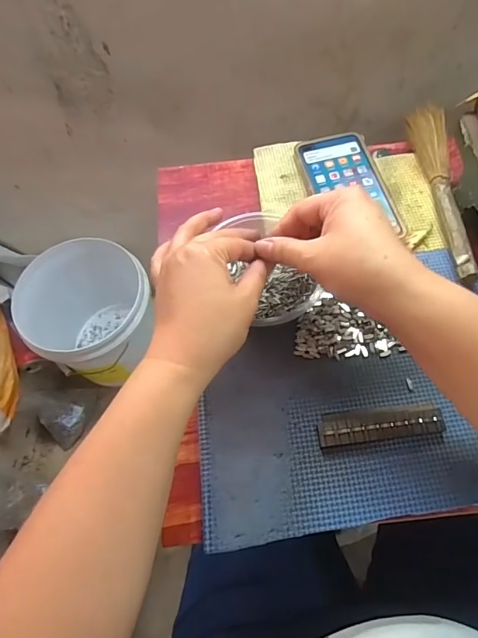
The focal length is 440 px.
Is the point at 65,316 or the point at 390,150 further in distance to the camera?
the point at 65,316

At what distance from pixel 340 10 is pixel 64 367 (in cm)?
82.4

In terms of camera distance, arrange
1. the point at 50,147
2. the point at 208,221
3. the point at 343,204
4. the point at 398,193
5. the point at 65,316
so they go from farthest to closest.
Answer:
the point at 65,316 → the point at 50,147 → the point at 398,193 → the point at 208,221 → the point at 343,204

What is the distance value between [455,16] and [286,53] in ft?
0.676

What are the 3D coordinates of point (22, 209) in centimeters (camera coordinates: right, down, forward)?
(-43.1, -21.6, 90.4)

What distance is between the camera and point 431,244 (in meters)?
0.433

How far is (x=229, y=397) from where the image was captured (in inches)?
14.68

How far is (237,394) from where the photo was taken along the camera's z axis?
373 millimetres

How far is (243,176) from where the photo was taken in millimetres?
508

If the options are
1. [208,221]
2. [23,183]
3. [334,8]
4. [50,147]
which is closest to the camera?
[208,221]

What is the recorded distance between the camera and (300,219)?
325 mm

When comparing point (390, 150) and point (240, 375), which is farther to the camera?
point (390, 150)

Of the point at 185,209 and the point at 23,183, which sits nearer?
the point at 185,209

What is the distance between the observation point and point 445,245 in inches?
16.85

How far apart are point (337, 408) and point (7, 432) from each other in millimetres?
796

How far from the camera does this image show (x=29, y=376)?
0.958 meters

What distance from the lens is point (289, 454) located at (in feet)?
1.129

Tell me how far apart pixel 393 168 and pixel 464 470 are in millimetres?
327

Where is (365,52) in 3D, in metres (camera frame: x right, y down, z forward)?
(0.167, -0.349, 0.586)

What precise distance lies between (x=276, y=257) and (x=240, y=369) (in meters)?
0.106

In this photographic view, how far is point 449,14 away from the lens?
52.9 centimetres

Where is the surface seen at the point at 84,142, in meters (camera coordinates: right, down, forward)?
(-0.252, -0.287, 0.739)

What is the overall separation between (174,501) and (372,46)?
0.593 meters
